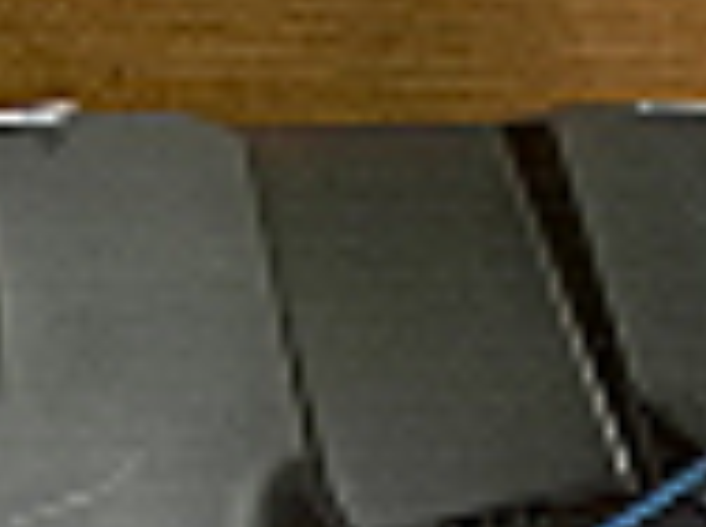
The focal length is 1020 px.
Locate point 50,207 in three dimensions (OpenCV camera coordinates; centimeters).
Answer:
(-13.7, -2.6, 49.8)

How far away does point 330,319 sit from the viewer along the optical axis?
21.80 inches

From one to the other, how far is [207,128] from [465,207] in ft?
0.55

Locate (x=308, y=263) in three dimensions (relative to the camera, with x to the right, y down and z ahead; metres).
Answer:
(-0.023, 0.000, 0.565)

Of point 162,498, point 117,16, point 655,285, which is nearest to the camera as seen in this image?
point 162,498

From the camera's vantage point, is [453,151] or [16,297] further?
[453,151]

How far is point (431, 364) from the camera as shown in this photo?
1.834 feet

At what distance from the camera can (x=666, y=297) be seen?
589 millimetres

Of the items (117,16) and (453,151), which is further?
(117,16)

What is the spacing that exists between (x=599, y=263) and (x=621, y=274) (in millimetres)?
16

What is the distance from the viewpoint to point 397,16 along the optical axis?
0.88 m

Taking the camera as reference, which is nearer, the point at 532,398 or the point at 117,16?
the point at 532,398

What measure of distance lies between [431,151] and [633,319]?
0.16 metres

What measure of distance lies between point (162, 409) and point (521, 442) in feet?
0.64

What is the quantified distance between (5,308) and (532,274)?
29.0 cm

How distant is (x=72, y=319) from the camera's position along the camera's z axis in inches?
19.06

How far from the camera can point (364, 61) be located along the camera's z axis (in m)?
0.87

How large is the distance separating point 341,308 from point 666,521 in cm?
20.7

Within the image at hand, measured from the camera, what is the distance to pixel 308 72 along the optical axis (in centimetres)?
84.4

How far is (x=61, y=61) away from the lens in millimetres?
819

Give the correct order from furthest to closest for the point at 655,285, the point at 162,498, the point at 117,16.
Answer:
the point at 117,16 → the point at 655,285 → the point at 162,498

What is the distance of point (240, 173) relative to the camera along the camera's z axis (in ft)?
1.75

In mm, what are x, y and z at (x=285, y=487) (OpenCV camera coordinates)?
(-29, 103, 477)
